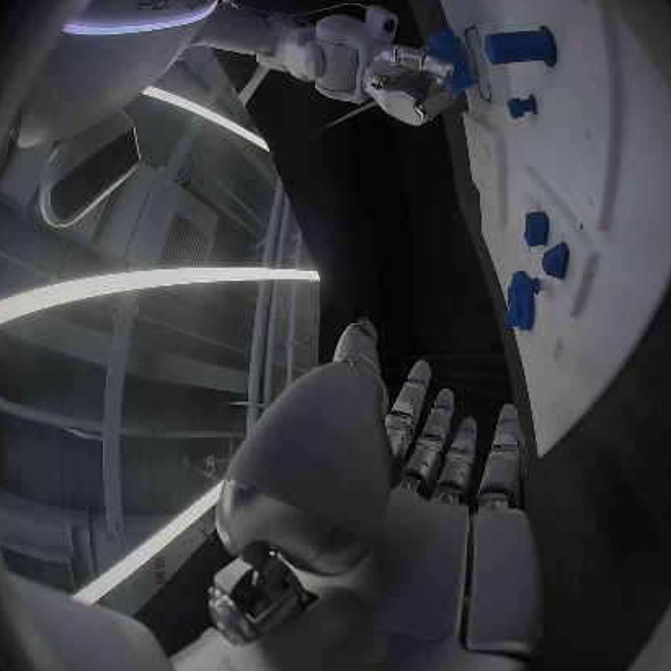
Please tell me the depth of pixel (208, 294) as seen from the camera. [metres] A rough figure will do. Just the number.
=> 2.26
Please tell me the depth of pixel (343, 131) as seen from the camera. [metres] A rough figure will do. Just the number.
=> 1.14
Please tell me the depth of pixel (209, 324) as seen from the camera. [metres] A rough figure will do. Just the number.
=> 2.26
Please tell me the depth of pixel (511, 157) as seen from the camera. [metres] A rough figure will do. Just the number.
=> 0.16
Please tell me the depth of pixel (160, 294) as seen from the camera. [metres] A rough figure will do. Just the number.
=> 1.84
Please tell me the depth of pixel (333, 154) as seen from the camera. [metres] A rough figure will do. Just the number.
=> 1.25
